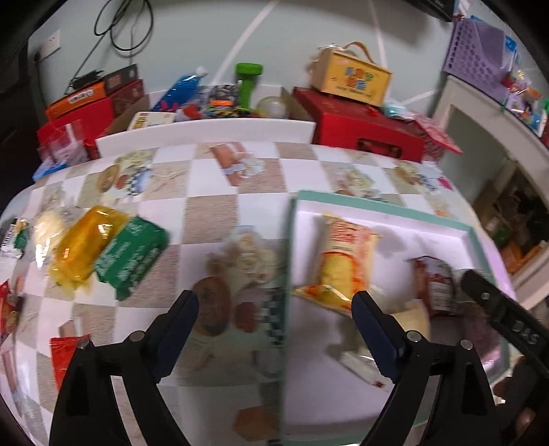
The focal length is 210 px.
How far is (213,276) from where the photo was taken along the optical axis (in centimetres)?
18.1

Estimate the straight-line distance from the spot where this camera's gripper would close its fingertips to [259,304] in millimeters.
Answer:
47

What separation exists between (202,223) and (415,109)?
2.874 feet

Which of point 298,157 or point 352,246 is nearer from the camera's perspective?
point 352,246

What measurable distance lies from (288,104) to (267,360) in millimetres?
533

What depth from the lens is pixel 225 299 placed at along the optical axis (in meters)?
0.170

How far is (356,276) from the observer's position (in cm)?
15.6

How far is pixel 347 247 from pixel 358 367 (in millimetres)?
98

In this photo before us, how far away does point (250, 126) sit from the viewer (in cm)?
31.5

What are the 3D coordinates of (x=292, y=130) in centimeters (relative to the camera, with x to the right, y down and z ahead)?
(3.2, -18.3, 33.5)

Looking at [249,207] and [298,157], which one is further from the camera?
[298,157]

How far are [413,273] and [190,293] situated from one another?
0.738 feet

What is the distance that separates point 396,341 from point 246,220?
18.7cm

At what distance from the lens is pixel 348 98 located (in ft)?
1.584

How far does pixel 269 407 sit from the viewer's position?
0.390 feet

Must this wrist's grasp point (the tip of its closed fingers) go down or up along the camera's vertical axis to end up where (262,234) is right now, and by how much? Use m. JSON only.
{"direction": "up", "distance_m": 0.037}

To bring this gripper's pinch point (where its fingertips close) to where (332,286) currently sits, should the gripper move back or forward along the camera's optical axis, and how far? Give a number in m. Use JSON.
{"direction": "forward", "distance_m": 0.020}

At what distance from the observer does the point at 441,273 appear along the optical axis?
0.170 m

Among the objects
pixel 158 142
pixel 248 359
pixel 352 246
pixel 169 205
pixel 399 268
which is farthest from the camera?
pixel 158 142

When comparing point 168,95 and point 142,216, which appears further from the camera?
point 168,95

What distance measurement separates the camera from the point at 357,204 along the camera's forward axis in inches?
8.95

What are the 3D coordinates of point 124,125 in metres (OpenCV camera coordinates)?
(-0.347, -0.256, 0.347)

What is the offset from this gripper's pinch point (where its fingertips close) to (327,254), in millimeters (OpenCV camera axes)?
(44, -20, 37)

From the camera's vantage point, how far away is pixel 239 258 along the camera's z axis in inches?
7.70

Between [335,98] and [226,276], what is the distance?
551mm

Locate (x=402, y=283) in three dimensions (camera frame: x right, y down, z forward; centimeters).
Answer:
(13.7, 5.1, 19.0)

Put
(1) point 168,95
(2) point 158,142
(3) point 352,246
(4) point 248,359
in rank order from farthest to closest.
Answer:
(1) point 168,95
(2) point 158,142
(3) point 352,246
(4) point 248,359
